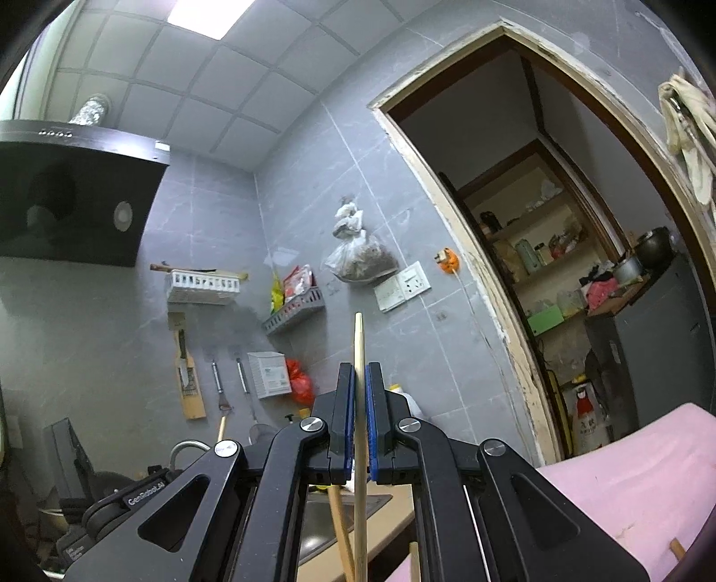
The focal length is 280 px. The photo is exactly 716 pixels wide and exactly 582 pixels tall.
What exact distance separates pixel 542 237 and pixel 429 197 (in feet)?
4.646

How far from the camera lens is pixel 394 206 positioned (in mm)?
836

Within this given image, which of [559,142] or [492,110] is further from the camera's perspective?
[492,110]

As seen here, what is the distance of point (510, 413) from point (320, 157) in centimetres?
116.8

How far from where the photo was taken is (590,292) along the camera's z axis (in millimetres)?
1203

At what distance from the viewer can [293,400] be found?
96.4 centimetres

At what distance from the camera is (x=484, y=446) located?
0.211 feet

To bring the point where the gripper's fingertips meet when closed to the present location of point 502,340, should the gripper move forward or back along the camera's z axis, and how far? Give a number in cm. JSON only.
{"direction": "forward", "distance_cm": 49.2}

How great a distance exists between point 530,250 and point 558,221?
33.3 cm

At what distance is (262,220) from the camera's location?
51.82 inches

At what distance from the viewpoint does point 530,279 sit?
5.336ft

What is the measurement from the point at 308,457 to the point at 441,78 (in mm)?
1247

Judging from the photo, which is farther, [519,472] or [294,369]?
[294,369]

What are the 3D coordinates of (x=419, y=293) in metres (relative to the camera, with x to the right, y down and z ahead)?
(0.184, -0.015, 0.768)

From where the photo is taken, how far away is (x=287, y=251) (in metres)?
1.161

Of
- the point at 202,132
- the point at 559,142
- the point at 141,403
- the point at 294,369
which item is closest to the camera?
the point at 141,403

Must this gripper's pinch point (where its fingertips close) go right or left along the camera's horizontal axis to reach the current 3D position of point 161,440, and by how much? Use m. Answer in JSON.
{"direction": "left", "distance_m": 0.550}

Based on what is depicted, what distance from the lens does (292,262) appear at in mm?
1132

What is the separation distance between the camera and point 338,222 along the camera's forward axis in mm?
853

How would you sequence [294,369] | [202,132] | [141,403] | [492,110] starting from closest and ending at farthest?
1. [141,403]
2. [294,369]
3. [202,132]
4. [492,110]

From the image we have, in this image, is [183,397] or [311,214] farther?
[311,214]

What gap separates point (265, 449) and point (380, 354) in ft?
2.582

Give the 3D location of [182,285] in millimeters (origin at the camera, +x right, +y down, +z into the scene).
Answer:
(-529, -42, 728)

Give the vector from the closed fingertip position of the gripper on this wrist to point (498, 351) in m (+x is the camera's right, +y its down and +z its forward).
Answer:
(0.363, 0.095, 0.494)

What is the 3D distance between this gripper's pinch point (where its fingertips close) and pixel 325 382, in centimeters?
89.8

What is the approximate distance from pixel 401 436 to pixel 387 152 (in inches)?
38.13

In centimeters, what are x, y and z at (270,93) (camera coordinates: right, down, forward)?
(-40.8, -98.9, 101.0)
